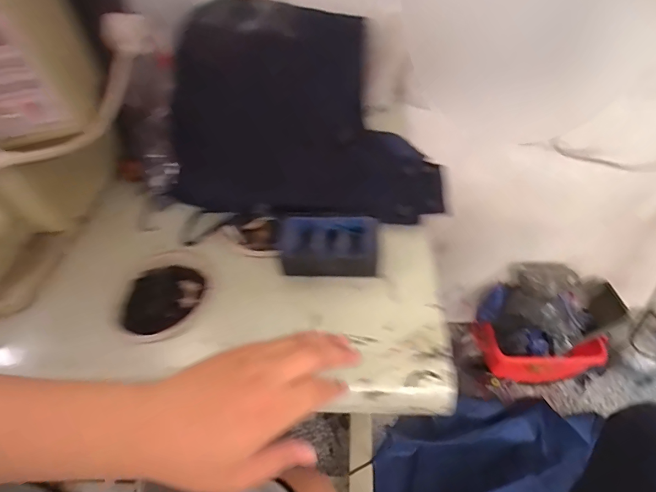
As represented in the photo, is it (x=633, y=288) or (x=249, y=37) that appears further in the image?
(x=633, y=288)

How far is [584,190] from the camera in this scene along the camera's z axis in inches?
30.92

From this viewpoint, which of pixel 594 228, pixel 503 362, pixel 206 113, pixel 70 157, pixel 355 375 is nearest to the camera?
pixel 355 375

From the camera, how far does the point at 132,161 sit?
49.6 cm

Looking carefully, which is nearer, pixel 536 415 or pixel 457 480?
pixel 457 480

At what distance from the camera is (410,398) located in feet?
1.06

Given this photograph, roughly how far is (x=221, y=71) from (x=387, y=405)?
0.41 m

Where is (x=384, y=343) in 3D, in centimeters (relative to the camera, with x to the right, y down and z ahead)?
(4.8, 8.2, 34.0)

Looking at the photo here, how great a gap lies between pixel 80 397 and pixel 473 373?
0.99 metres

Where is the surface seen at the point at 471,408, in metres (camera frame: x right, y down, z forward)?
(0.344, 0.389, 0.964)

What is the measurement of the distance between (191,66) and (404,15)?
28.5cm

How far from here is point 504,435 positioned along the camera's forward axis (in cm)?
93.9

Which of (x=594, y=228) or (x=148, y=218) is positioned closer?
(x=148, y=218)

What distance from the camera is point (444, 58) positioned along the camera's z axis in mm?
597

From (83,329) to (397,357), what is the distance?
30.0 centimetres

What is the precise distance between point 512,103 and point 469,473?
0.77 metres

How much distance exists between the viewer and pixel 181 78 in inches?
18.64

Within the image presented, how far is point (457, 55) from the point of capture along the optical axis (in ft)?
1.97

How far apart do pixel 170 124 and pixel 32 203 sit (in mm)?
167

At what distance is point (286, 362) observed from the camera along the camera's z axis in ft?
0.86

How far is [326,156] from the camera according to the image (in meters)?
0.44

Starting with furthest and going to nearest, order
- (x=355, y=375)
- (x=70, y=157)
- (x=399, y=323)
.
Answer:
(x=70, y=157)
(x=399, y=323)
(x=355, y=375)

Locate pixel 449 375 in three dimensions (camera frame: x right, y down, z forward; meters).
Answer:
(0.097, 0.103, 0.320)
